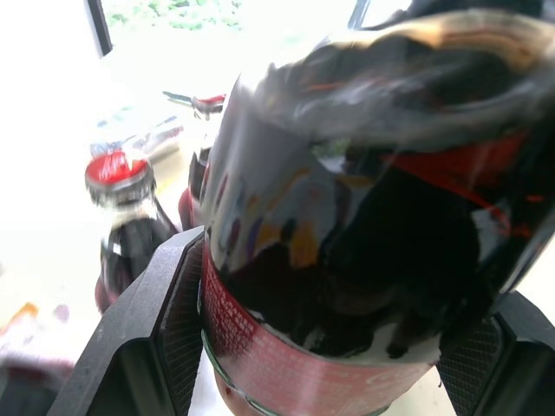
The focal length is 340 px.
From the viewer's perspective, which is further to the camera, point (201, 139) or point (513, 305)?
point (201, 139)

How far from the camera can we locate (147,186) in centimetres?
16.2

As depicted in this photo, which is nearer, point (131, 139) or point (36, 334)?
point (36, 334)

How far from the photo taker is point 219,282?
6.1cm

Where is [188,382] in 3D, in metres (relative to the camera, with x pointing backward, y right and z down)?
(-0.072, -0.019, 0.037)

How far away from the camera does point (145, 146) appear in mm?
414

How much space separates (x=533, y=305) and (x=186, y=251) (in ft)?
0.230

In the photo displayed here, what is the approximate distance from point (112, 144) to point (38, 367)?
0.291 m

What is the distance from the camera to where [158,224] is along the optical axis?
0.176 meters

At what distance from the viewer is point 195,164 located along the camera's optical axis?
0.228 metres

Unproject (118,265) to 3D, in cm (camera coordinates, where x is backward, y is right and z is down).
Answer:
(-17.0, -8.0, 2.8)

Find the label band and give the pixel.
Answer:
(296, 369)

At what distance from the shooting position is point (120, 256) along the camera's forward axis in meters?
0.169

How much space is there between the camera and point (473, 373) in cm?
6.5

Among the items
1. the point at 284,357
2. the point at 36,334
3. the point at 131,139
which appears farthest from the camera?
the point at 131,139

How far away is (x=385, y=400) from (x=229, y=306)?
0.126 ft

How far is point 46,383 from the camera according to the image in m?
0.141
